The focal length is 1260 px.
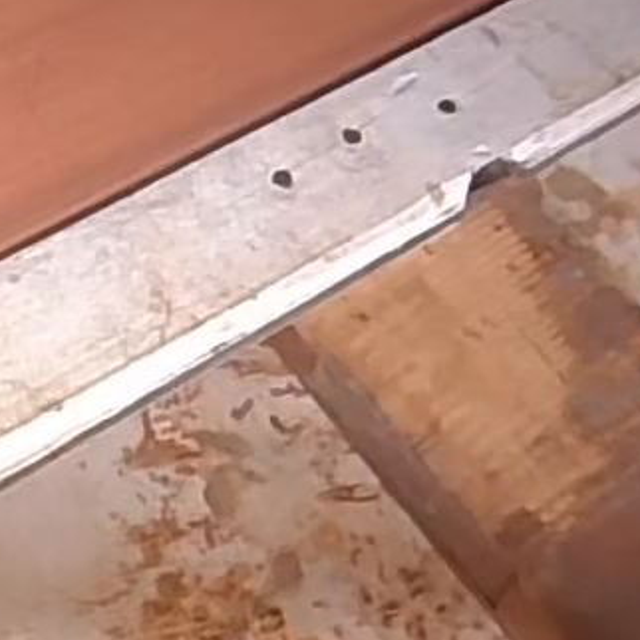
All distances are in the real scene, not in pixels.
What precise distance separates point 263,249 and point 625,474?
144mm

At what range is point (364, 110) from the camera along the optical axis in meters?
0.473

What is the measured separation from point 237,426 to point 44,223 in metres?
0.106

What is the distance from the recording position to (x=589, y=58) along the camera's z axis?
0.490 meters

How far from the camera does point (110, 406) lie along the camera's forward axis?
41.1 centimetres

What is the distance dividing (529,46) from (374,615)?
0.225 meters

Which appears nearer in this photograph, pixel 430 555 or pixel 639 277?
pixel 430 555

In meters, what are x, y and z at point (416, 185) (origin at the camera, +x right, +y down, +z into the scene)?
(0.035, -0.049, 0.456)

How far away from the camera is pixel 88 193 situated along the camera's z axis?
0.448m

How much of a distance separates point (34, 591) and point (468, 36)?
0.265 m

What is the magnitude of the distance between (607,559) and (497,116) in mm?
167

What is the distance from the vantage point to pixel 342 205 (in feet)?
1.475

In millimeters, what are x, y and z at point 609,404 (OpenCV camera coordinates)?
(101, 29, 443)

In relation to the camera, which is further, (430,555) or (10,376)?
(430,555)

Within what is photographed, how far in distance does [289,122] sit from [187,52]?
0.052 meters

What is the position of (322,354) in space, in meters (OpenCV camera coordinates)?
(0.001, 0.012, 0.450)

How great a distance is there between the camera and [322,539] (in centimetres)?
45.5

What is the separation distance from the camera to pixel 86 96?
0.467 m

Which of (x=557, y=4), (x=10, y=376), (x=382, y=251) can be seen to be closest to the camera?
(x=10, y=376)

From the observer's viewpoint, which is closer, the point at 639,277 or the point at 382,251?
the point at 382,251

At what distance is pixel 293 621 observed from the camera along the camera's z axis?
43.9 centimetres

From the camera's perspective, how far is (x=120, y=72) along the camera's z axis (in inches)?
18.69

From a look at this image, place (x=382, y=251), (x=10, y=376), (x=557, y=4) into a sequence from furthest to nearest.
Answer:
(x=557, y=4) > (x=382, y=251) > (x=10, y=376)
